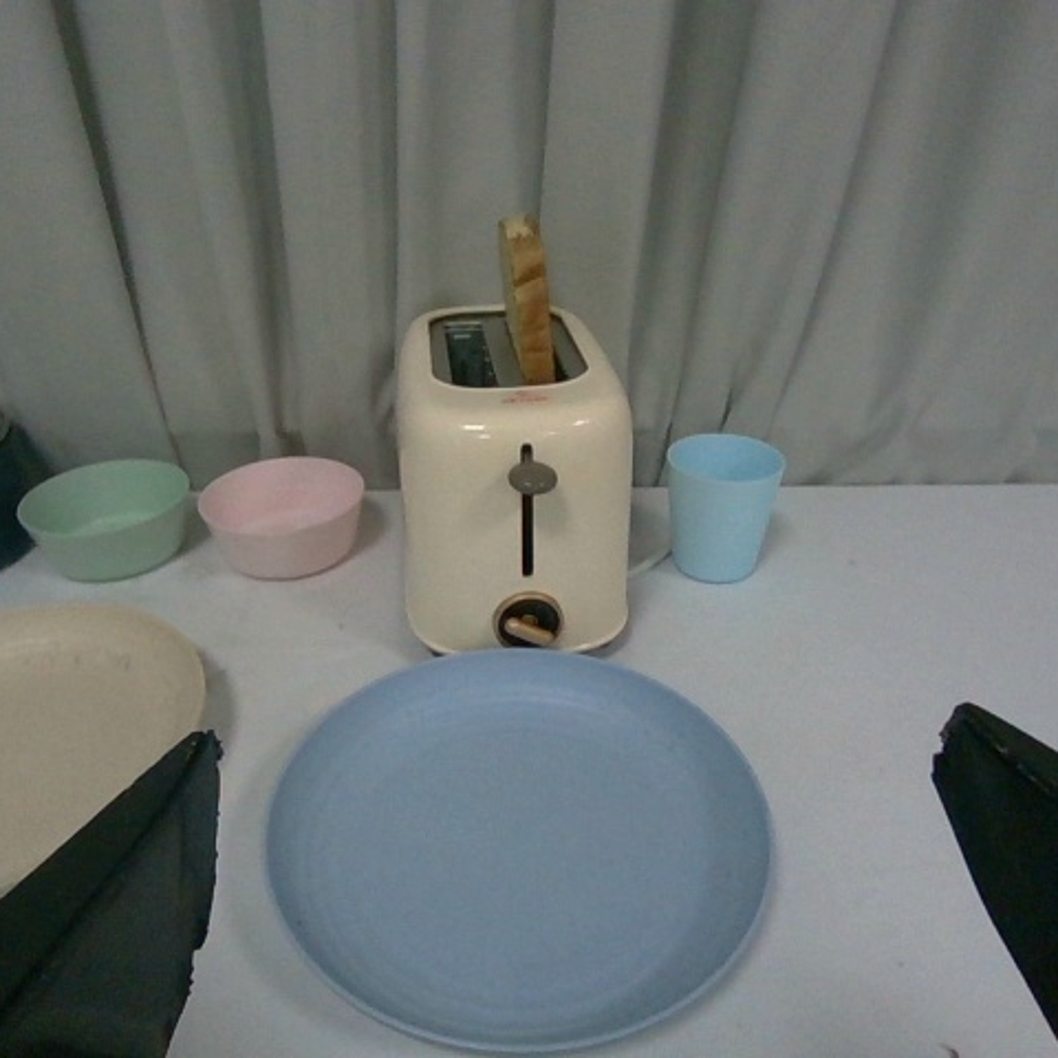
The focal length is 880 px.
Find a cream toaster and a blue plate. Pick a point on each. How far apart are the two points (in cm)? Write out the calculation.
Cream toaster: pixel (516, 468), depth ≈ 44.4 cm
Blue plate: pixel (521, 838), depth ≈ 40.9 cm
Offset across the image ≈ 17.6 cm
Depth offset = 44.4 - 40.9 = 3.5 cm
Distance = √(offset across the image² + depth offset²) = √(17.6² + 3.5²) = 17.9 cm
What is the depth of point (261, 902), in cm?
39.1
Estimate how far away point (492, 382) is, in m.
0.514
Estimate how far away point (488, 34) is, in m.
0.541
